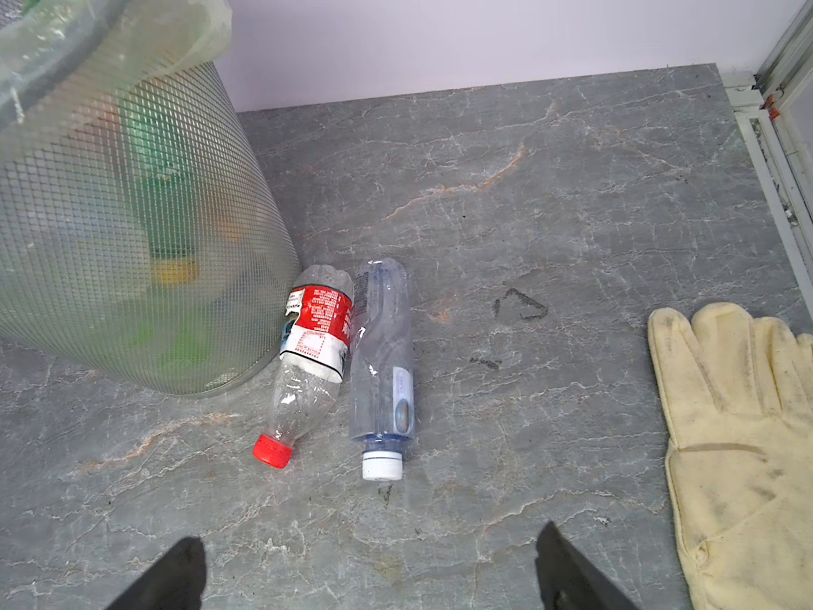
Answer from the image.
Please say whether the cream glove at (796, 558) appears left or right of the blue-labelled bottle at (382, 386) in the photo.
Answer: right
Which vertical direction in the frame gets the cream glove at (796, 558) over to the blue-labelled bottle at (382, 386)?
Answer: up
